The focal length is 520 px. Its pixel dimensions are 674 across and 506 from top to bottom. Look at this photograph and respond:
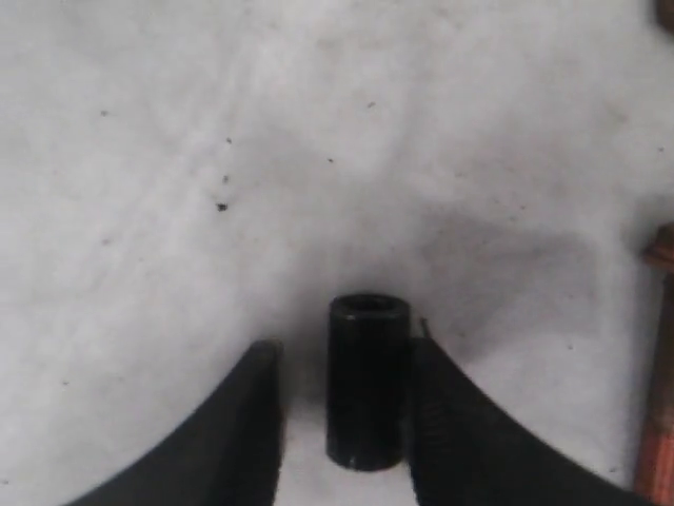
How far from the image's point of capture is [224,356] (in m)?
0.12

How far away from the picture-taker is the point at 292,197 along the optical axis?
11.4cm

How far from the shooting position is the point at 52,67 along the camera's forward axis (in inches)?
4.19

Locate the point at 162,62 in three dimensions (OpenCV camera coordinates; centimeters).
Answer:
(-3.6, -3.5, 10.8)

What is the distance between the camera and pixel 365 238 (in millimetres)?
117

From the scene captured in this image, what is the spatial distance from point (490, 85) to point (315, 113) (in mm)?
39

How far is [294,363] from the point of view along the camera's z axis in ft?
0.33

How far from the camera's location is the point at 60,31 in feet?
0.35

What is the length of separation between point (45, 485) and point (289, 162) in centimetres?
9.0

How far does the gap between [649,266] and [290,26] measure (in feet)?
0.33

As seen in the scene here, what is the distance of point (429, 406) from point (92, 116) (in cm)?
8.7

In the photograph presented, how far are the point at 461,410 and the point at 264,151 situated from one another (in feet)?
0.21

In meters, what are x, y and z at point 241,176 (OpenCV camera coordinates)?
(-0.021, -0.012, 0.112)

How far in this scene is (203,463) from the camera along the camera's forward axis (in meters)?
0.07

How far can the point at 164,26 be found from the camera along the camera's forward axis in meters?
0.11

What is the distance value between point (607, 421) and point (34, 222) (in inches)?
5.47

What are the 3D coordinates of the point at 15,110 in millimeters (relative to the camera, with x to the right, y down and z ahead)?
(-65, -24, 107)

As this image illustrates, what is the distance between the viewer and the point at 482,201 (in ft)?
0.39
